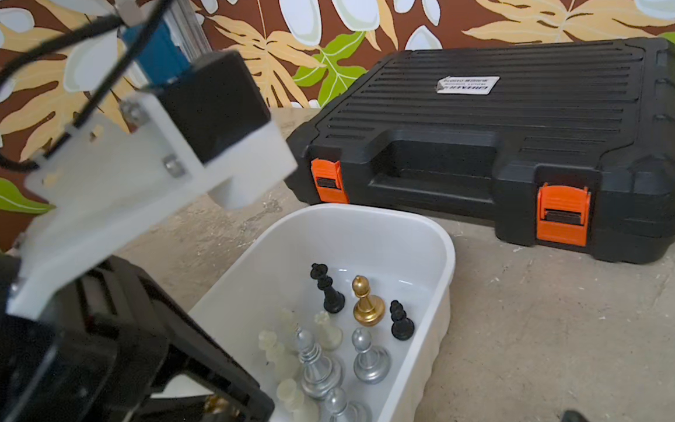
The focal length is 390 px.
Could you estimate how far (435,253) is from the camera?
288mm

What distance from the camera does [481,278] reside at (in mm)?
312

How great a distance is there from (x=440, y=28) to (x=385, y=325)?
414 mm

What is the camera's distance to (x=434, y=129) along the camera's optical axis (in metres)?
0.36

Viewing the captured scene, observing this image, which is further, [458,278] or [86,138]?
[458,278]

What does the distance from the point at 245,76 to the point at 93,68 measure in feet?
2.27

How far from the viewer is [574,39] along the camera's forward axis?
449 millimetres

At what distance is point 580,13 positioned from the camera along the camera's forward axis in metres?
0.43

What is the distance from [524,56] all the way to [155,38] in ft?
1.40

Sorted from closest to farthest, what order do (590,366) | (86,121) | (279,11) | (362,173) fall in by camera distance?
(86,121) < (590,366) < (362,173) < (279,11)

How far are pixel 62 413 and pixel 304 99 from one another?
71.0 cm

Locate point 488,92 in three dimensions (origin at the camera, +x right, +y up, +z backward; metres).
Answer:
(0.159, 0.115, -0.391)

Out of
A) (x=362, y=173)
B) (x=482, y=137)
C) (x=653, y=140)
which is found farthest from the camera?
(x=362, y=173)

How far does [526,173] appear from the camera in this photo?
0.919 feet

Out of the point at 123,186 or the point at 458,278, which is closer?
the point at 123,186

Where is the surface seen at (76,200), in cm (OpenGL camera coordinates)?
(-7.6, 0.3, -12.9)

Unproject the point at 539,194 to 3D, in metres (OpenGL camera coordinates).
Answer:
(0.153, 0.012, -0.277)

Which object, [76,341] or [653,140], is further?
[653,140]

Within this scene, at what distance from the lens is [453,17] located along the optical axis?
0.52m

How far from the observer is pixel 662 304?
245 mm

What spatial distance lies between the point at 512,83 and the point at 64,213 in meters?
0.39

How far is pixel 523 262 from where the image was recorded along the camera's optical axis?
1.018 feet

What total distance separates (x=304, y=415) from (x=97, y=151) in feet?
0.67
